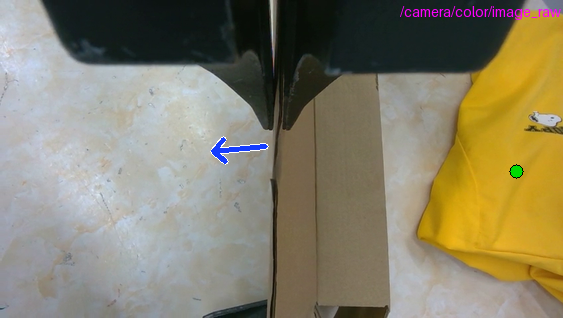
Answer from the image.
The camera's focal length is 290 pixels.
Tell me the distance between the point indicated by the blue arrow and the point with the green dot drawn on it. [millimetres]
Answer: 293 mm
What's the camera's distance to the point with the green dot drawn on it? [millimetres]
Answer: 271 mm
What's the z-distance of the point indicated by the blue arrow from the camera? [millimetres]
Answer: 287 mm
